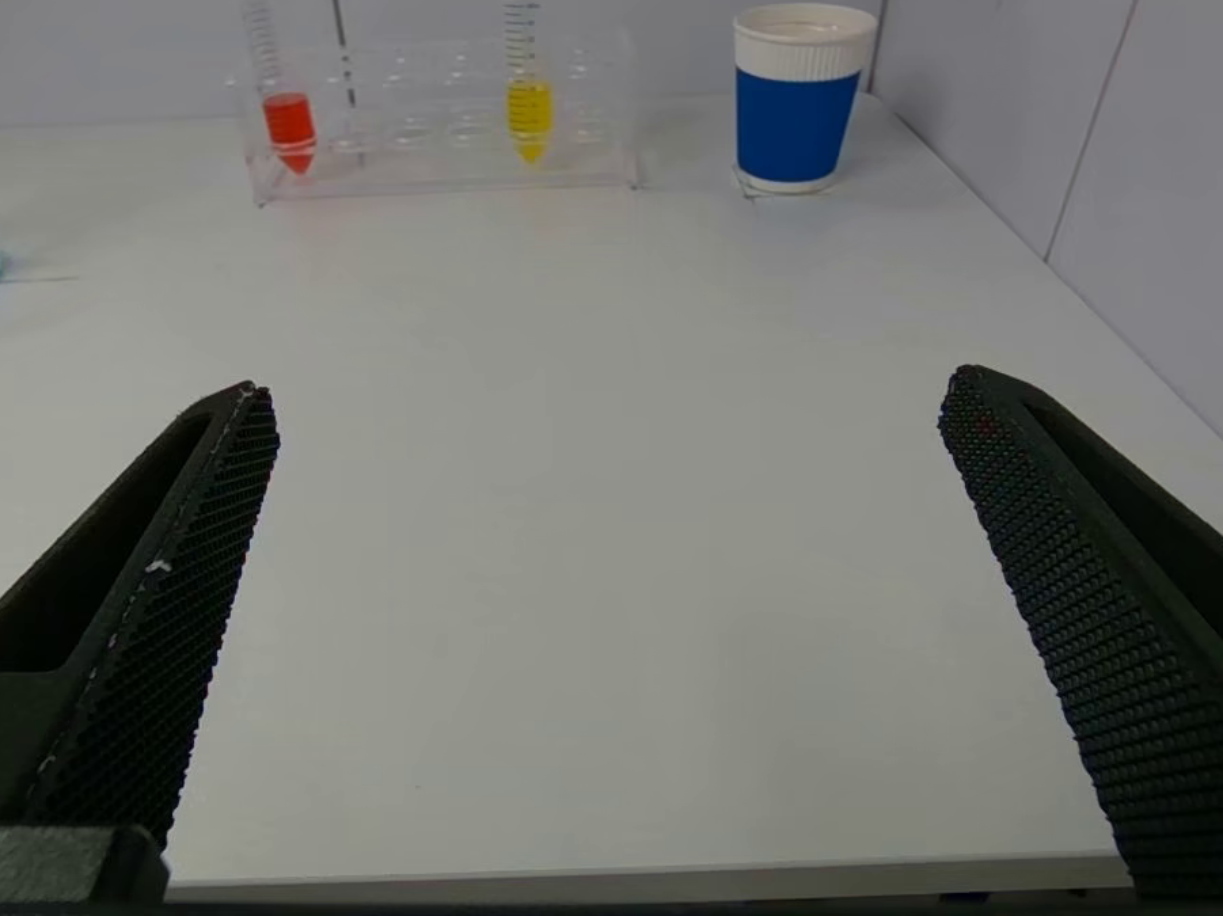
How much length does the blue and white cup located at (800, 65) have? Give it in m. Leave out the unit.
0.108

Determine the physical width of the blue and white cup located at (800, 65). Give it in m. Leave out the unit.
0.064

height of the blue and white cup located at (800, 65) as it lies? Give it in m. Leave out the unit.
0.090

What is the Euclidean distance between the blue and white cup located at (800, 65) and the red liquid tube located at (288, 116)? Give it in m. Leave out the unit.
0.293

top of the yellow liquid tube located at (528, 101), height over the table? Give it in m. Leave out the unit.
0.056

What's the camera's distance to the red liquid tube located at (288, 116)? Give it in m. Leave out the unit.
0.524

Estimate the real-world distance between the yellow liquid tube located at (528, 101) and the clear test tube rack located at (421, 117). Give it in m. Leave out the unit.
0.078

